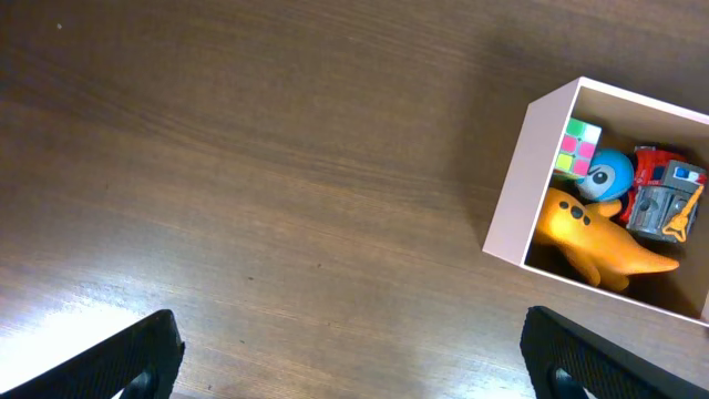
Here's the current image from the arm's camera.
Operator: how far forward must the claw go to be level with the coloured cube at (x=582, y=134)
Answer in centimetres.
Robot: approx. 29.7 centimetres
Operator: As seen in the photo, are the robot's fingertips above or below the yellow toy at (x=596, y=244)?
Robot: below
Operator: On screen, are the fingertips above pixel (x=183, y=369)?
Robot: yes
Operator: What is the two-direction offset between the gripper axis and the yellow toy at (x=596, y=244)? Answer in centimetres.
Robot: right 24.6 centimetres, down 12.9 centimetres
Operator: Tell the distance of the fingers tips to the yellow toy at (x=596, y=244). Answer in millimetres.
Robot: approx. 365 millimetres
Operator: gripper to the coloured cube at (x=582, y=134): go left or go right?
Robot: right
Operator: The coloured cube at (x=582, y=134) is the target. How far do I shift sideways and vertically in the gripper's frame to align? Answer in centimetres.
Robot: right 23.7 centimetres, down 3.1 centimetres
